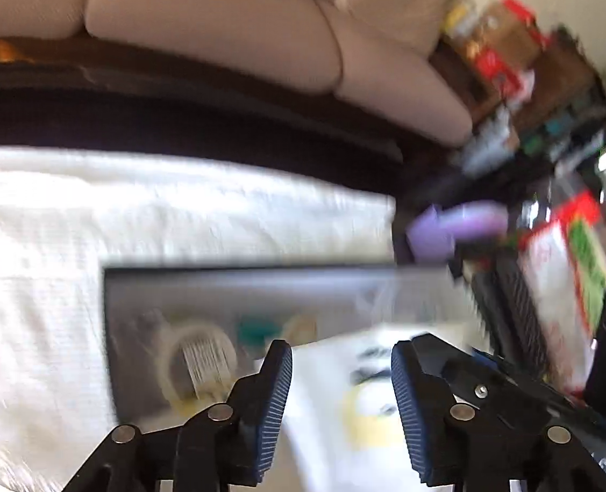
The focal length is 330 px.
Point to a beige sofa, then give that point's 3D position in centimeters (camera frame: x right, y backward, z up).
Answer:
(214,20), at (-20.1, -57.4, 47.9)

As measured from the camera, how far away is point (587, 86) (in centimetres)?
134.7

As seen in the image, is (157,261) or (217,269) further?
(157,261)

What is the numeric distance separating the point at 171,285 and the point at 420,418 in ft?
0.415

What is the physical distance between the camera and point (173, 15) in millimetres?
526

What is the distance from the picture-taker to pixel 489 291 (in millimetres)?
296

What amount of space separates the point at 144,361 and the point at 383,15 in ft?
4.225

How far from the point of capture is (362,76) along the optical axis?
0.798 m

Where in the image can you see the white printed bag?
(358,455)

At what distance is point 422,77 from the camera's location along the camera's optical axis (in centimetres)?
99.1

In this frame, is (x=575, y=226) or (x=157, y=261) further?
(x=575, y=226)

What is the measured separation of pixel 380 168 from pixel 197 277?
1254 millimetres

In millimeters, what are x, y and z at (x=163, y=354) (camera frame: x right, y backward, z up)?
(-84, -178, -62)

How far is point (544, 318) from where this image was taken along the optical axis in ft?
1.011

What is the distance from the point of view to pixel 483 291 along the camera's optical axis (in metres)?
0.293

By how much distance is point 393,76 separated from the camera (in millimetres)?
862

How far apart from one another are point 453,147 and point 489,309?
40.37 inches

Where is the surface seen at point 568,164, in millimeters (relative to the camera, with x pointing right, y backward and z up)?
(2172, -2072, 737)

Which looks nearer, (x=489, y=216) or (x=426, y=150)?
(x=489, y=216)
